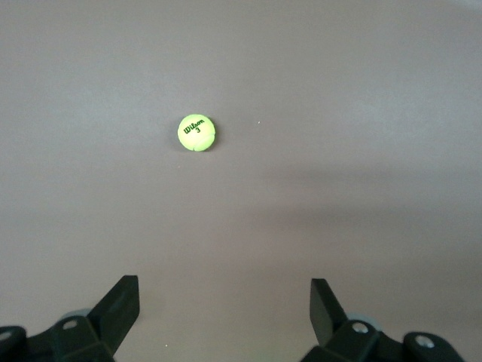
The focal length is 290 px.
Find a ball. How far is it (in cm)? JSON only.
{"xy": [196, 132], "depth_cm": 52.4}
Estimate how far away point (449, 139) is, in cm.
60.4
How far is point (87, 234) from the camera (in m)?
0.610
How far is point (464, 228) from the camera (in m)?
0.636
